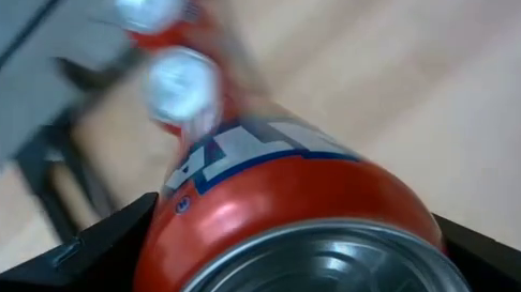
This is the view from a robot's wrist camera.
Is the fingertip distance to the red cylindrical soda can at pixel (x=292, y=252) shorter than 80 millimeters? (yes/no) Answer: Yes
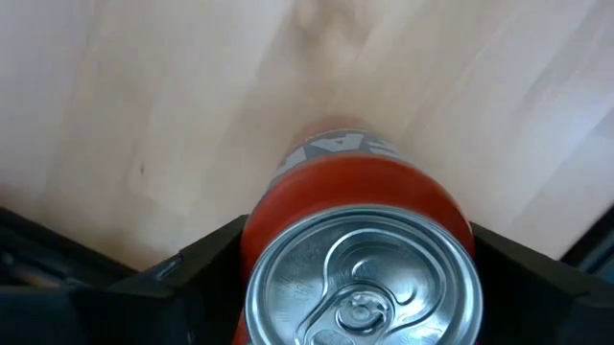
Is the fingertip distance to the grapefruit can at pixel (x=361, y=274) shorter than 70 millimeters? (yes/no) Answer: Yes
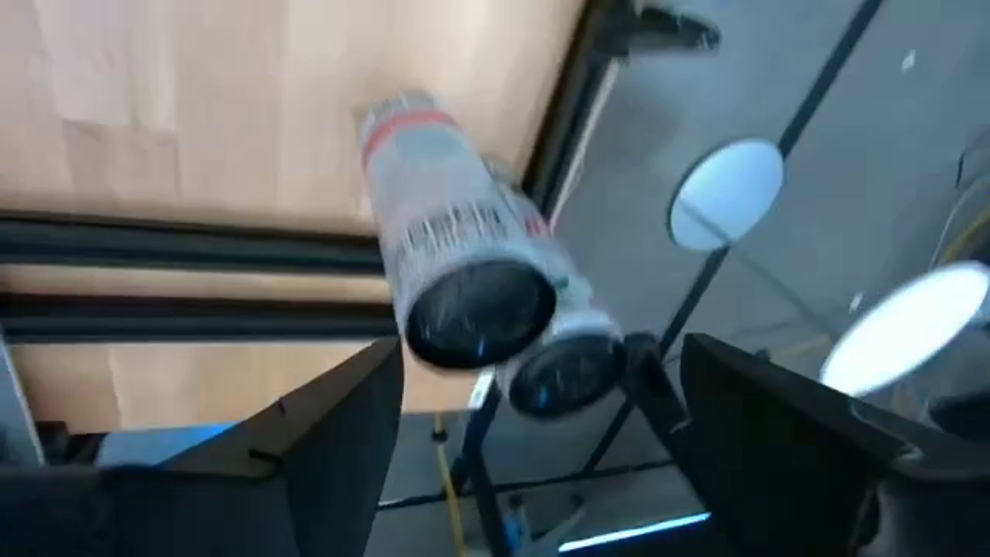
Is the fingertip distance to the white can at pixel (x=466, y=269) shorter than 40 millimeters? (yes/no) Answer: No
